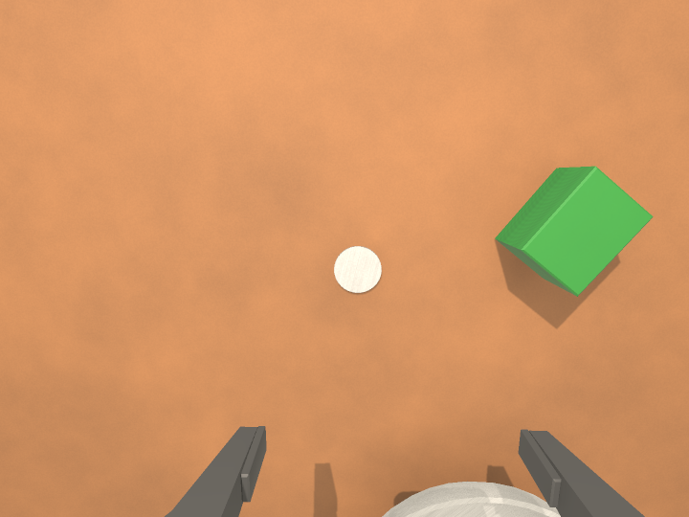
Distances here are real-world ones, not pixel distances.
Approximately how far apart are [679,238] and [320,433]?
0.21 meters

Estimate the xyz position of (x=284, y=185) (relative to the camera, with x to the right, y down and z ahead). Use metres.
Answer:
(-0.029, -0.036, 0.199)

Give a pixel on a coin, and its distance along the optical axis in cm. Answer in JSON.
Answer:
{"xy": [357, 269], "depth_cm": 20.5}

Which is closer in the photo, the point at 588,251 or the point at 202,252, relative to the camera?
the point at 588,251

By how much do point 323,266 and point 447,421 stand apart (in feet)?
0.36

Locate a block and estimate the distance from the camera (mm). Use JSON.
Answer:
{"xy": [573, 227], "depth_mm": 167}

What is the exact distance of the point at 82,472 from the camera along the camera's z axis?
23.4 centimetres

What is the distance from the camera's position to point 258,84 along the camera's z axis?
190 mm

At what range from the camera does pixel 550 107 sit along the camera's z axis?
7.46 inches

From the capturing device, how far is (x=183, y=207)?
20.2cm

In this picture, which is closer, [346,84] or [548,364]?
[346,84]

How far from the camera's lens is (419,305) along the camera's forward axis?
210mm

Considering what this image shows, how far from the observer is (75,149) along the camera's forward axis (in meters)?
0.20

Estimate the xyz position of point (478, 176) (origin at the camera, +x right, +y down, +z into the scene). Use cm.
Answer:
(6.5, -4.0, 19.6)

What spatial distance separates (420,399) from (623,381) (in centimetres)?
10.8

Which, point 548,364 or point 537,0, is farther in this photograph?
point 548,364

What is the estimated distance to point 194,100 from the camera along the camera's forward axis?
0.19 m

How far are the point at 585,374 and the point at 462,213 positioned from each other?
0.11 m

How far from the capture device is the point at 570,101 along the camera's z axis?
189 millimetres
